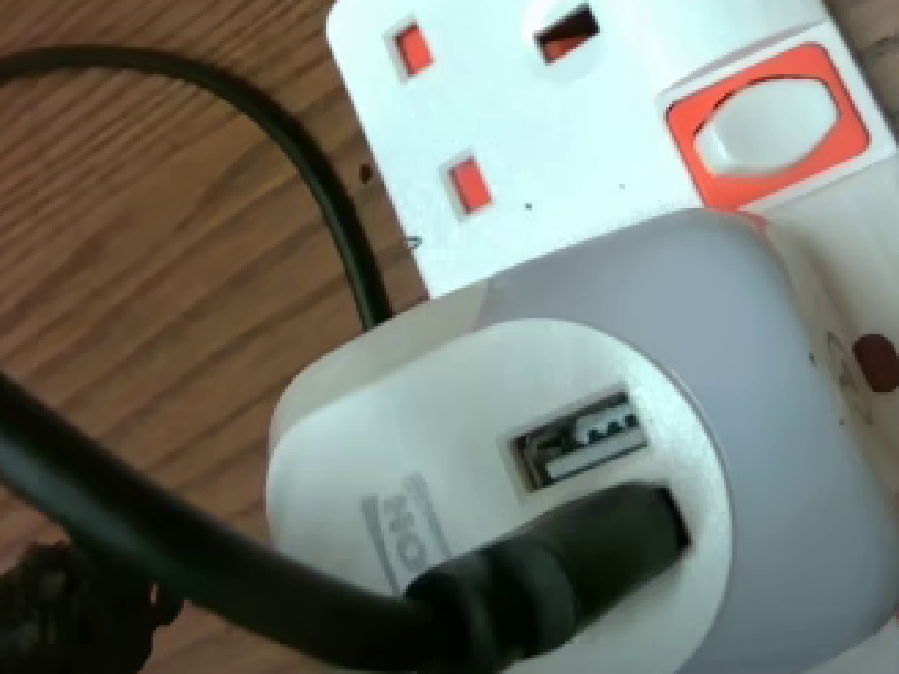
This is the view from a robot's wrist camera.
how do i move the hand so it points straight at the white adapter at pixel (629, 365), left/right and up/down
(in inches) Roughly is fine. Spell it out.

Zero inches to the right, one inch up.

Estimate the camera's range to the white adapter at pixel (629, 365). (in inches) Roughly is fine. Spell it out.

Three inches.

